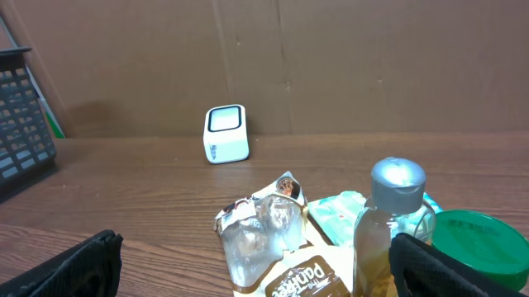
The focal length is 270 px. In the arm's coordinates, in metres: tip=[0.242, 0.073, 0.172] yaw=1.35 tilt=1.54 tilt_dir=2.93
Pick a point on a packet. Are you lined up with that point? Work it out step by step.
Packet: at (283, 262)
Spot straight below the gripper: below the image
Error right in the image ≈ -0.002 m
Error up in the image ≈ 0.123 m
Image right, in the arm's axes = (cos(yaw), sin(yaw)) = (cos(1.35), sin(1.35)) = (0.219, 0.976)
Image up, in the arm's axes = (-sin(yaw), cos(yaw)) = (-0.976, 0.219)
Move = error right × image right + error up × image up = -0.002 × (0.219, 0.976) + 0.123 × (-0.976, 0.219) = (-0.120, 0.025) m
Target = tip + move = (0.242, 0.073) + (-0.120, 0.025) = (0.122, 0.098) m
Length of the move = √((-0.120)² + 0.025²) = 0.123 m
Lined up (within 0.02 m)? 0.123 ≥ 0.02, so no
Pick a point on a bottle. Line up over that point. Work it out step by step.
Bottle: at (397, 213)
Spot straight below the gripper: below the image
Error right in the image ≈ 0.079 m
Error up in the image ≈ 0.065 m
Image right, in the arm's axes = (cos(yaw), sin(yaw)) = (cos(1.35), sin(1.35)) = (0.219, 0.976)
Image up, in the arm's axes = (-sin(yaw), cos(yaw)) = (-0.976, 0.219)
Move = error right × image right + error up × image up = 0.079 × (0.219, 0.976) + 0.065 × (-0.976, 0.219) = (-0.046, 0.091) m
Target = tip + move = (0.242, 0.073) + (-0.046, 0.091) = (0.196, 0.164) m
Length of the move = √((-0.046)² + 0.091²) = 0.102 m
Lined up before moving (within 0.02 m)? 0.102 ≥ 0.02, so no
